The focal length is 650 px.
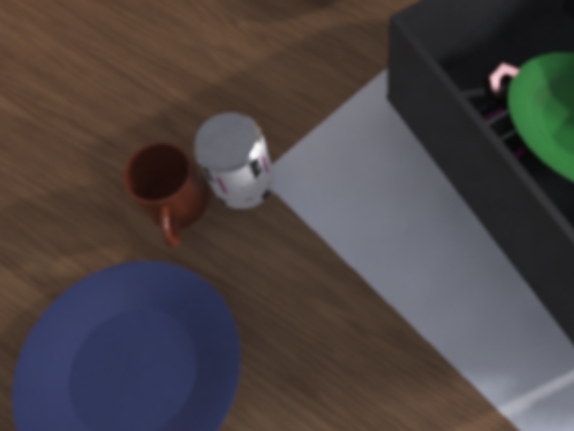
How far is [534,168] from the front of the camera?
0.769 meters

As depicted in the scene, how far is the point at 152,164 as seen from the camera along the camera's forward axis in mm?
788

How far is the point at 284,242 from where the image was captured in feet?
2.555

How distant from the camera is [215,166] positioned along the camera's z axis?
0.702 m

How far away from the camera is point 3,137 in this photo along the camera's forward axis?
2.880 feet

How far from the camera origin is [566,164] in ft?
2.128

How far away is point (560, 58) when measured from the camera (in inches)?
28.85
